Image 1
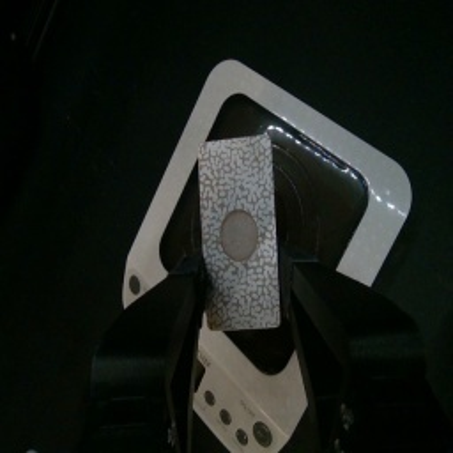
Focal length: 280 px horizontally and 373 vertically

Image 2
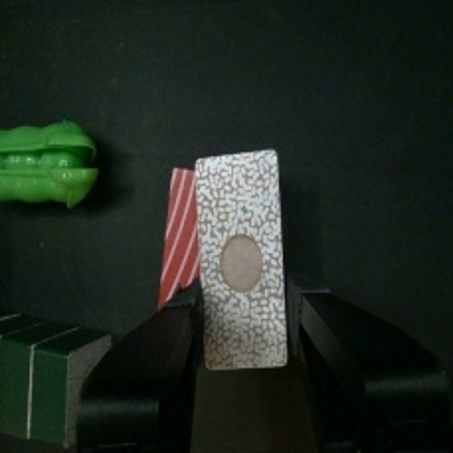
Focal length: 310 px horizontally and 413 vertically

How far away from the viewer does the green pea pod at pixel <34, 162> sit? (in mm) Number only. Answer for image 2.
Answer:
173
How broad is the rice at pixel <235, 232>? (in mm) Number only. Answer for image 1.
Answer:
35
